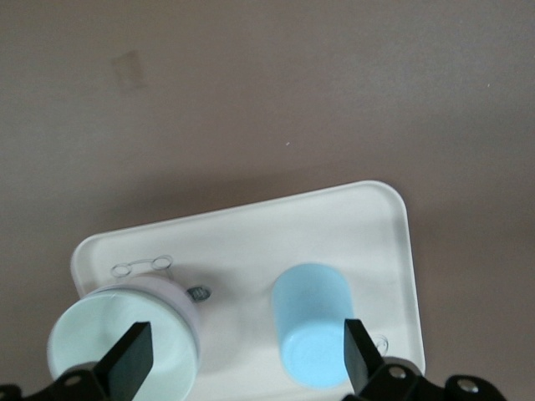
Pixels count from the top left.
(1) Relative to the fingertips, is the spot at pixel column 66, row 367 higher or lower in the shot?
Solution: Lower.
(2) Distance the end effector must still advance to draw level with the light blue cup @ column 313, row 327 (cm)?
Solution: 5.1 centimetres.
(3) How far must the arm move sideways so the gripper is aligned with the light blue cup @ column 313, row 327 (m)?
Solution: 0.040 metres to the right.
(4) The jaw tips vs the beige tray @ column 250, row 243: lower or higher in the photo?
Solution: Lower.
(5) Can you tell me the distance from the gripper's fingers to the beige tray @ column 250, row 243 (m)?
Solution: 0.135 metres.
